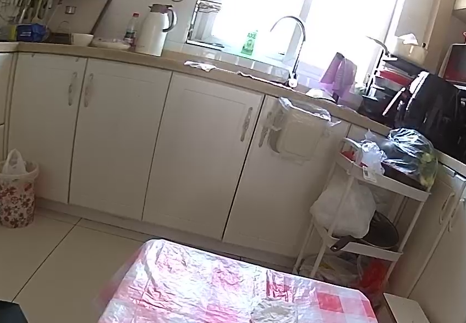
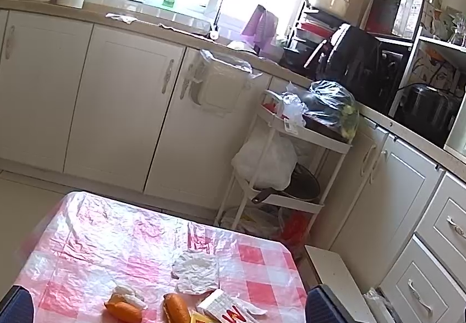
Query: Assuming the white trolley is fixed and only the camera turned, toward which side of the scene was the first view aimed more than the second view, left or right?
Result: Left
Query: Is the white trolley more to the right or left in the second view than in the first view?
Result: Left
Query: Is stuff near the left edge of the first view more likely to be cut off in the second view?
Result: Yes
